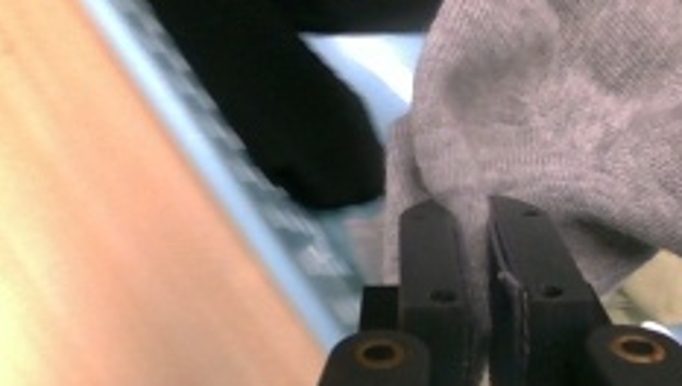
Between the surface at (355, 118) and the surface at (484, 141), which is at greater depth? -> the surface at (355, 118)
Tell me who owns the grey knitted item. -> Can't tell from the photo.
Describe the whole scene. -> A black two-jawed gripper is holding a piece of grey knitted fabric that looks like a sock. Behind it is a light blue container with black fabric in it, and a light wood-coloured surface runs along the left side. Something beige is partly visible at the lower right.
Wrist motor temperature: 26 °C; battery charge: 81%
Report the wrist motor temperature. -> 26 °C
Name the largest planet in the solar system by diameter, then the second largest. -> Jupiter, then Saturn.
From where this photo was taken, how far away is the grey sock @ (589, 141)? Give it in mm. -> 137mm
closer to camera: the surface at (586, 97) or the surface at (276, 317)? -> the surface at (586, 97)
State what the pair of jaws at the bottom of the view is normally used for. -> Gripping and picking up objects.
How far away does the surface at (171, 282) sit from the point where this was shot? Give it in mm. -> 241mm
